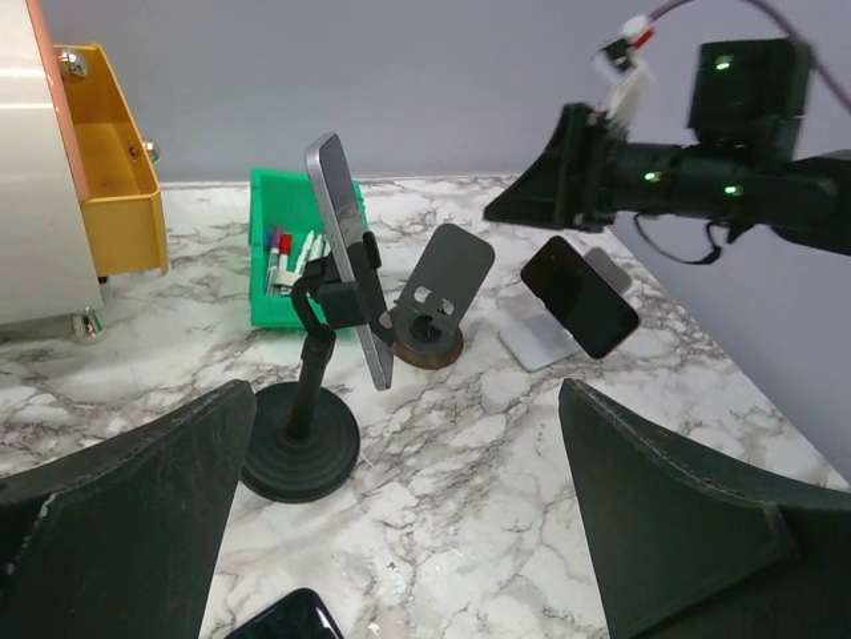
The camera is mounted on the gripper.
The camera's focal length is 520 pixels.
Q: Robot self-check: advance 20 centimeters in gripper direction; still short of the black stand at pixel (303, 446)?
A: no
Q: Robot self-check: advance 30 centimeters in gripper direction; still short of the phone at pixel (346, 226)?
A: no
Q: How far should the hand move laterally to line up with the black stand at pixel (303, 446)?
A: left 10.0 centimeters
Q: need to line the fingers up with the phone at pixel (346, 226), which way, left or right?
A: left
